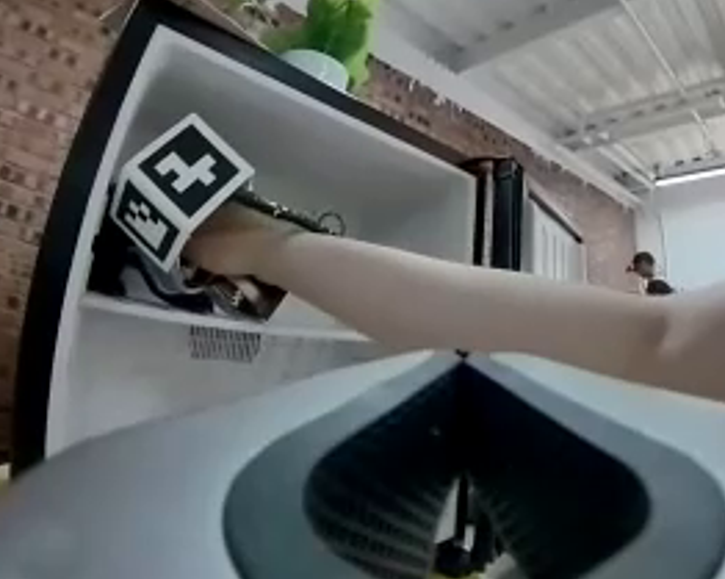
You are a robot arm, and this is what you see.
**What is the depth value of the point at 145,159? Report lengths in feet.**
About 0.9 feet from the camera.

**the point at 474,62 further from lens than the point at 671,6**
yes

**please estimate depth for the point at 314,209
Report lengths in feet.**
1.9 feet or so.

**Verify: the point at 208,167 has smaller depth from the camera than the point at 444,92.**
yes

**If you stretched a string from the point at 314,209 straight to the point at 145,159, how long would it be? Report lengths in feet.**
About 1.1 feet, straight-line.

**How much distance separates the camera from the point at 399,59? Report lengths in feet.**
The camera is 7.8 feet from the point at 399,59.

